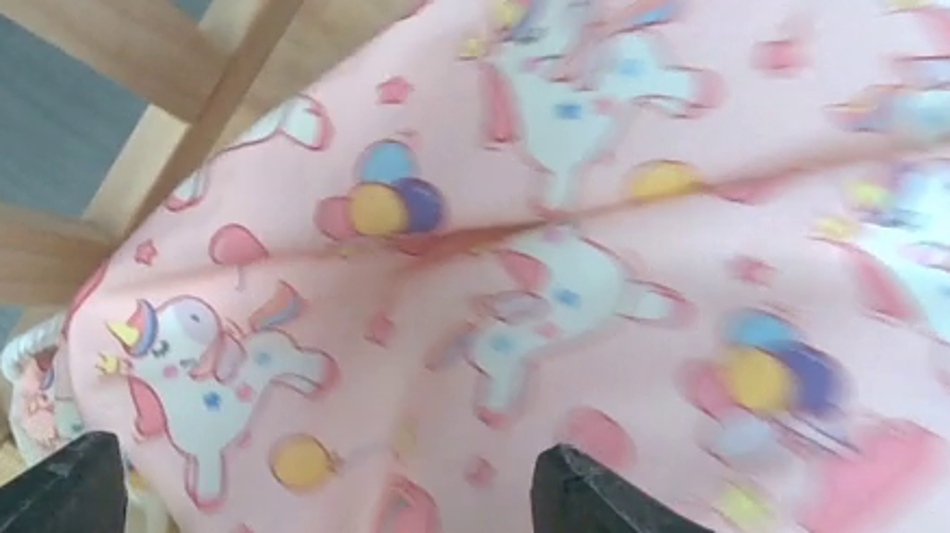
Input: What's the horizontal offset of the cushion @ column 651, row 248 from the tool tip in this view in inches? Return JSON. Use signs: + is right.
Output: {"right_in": 2.9}
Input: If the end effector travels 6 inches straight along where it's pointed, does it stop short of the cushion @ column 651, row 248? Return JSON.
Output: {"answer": false}
